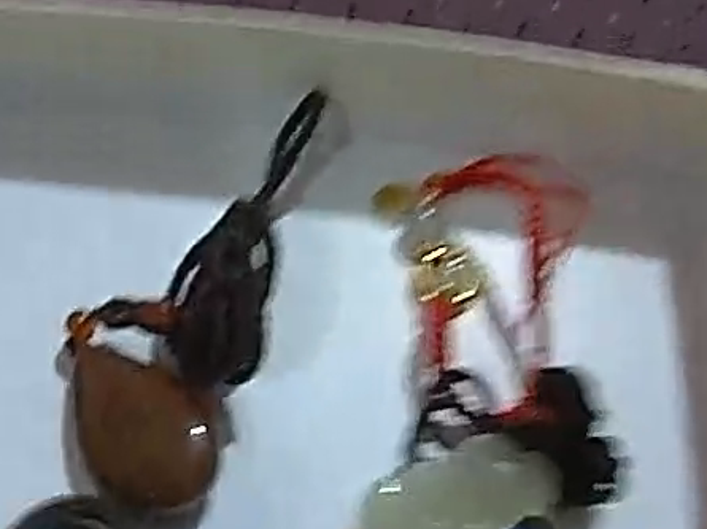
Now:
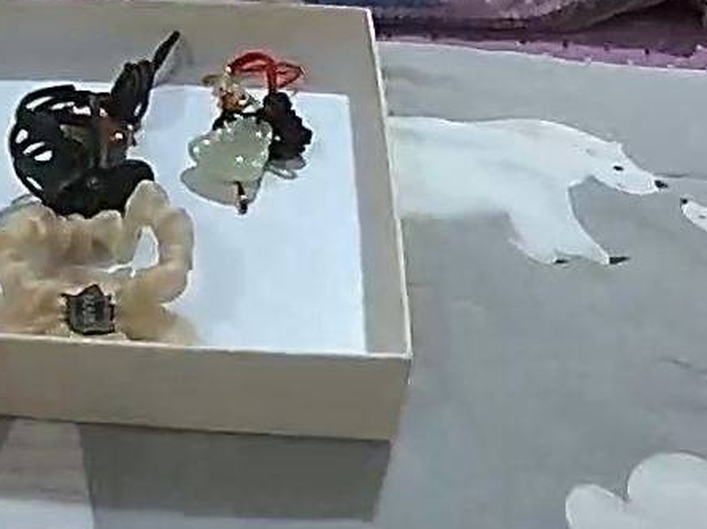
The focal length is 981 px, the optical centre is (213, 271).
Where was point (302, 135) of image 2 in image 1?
[604, 470]
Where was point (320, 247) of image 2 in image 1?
out of view
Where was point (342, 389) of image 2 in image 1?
out of view
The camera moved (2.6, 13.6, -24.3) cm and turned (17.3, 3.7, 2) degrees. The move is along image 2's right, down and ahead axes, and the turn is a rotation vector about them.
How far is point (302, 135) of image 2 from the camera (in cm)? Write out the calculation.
Match in image 1: (604, 470)
Lens distortion: too large to triangulate
Estimated depth ≈ 39.4 cm
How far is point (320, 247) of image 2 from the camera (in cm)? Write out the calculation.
Match in image 1: out of view, so can't triangulate
Estimated depth ≈ 35.4 cm
